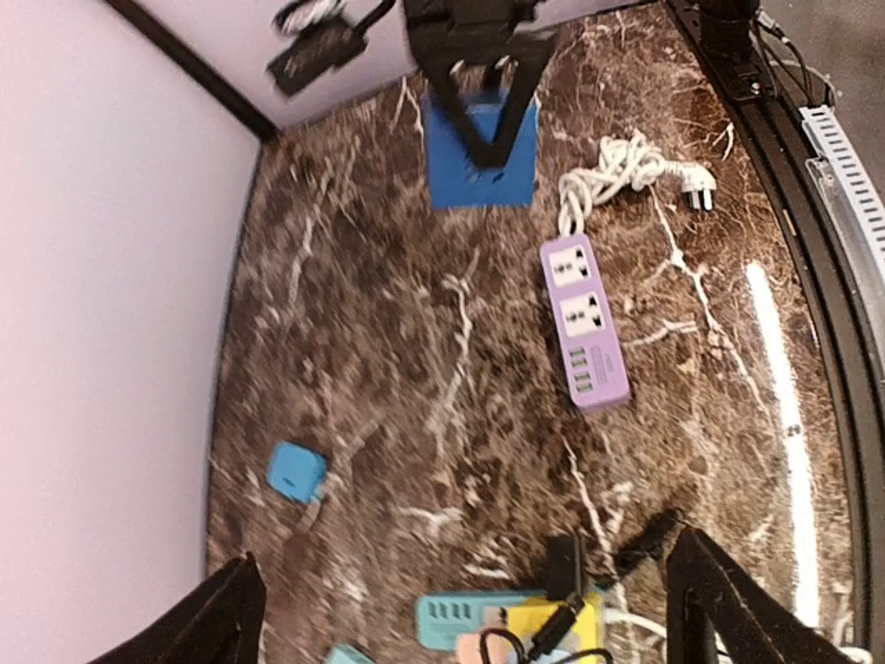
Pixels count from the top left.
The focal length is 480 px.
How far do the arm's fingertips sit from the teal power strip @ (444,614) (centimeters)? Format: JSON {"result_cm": 32.6}
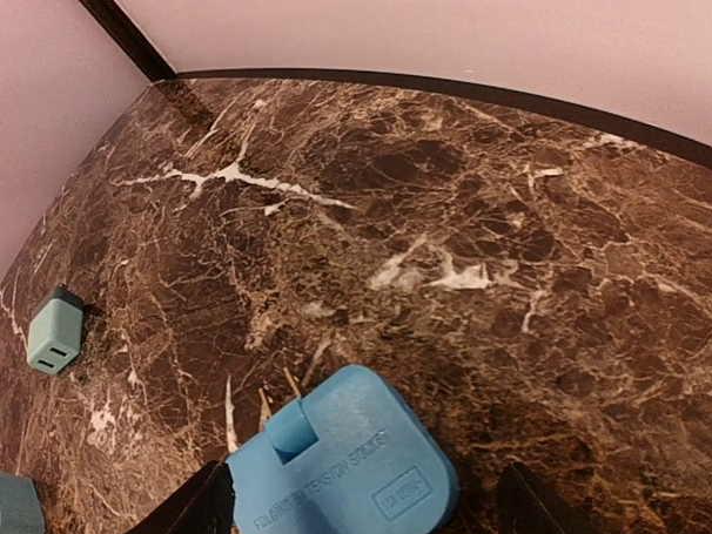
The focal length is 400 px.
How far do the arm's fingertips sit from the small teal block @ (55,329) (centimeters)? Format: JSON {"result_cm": 21.8}
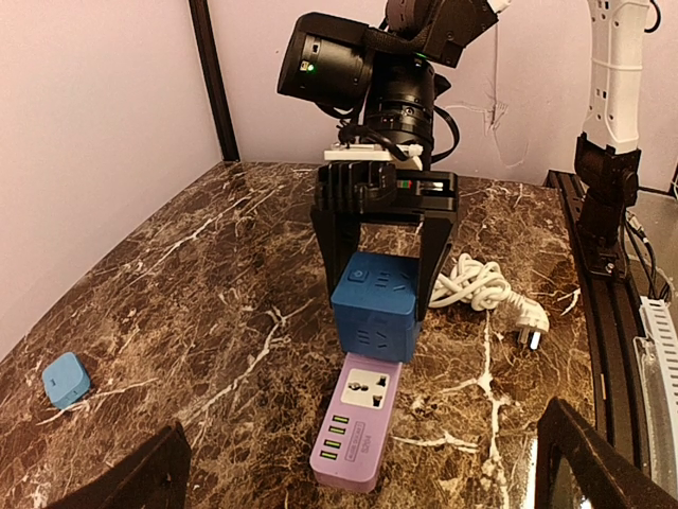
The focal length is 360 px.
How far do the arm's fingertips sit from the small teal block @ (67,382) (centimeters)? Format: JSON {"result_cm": 38.4}
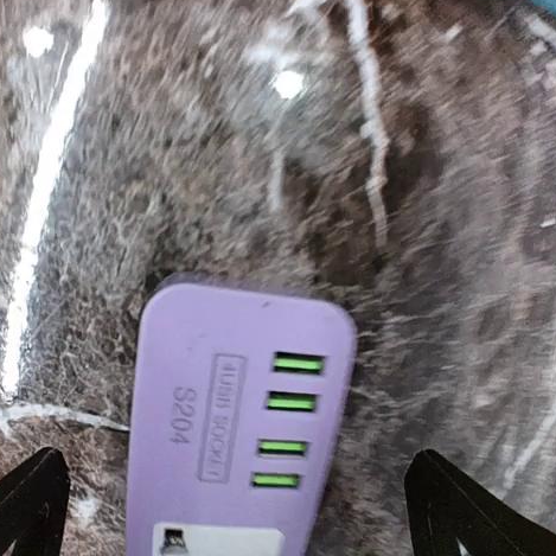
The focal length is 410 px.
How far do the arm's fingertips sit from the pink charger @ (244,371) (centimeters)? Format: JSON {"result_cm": 3.0}
